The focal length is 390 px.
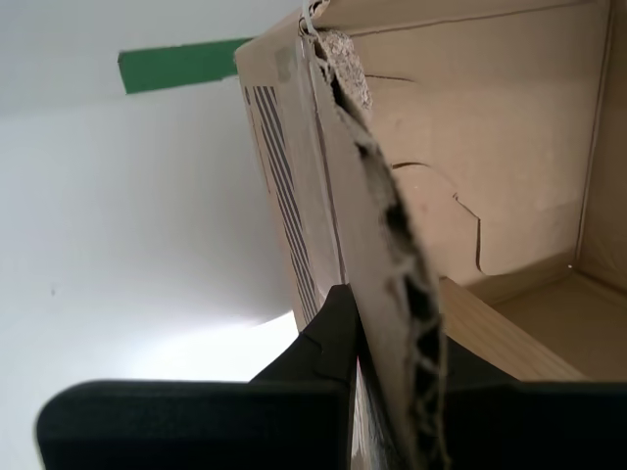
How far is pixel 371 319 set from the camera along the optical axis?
85 millimetres

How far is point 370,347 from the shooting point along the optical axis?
0.290ft

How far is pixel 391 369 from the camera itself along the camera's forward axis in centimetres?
7.2

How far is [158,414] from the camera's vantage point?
34mm

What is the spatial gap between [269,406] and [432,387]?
3.1 cm

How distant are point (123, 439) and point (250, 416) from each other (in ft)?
0.040

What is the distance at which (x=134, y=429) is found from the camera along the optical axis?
3.5cm

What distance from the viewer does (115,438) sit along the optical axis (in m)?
0.035

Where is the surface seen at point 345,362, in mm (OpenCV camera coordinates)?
(4, 20, 63)

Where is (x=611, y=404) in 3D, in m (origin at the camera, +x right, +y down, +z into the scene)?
(0.026, 0.014, 0.034)

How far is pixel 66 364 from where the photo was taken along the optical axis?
0.804 ft

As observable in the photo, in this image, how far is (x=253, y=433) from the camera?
35 millimetres

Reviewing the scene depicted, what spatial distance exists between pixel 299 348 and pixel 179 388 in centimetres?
3.5

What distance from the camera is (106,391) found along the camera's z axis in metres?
0.034

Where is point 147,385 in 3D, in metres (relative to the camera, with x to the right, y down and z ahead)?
(-0.016, 0.013, 0.035)
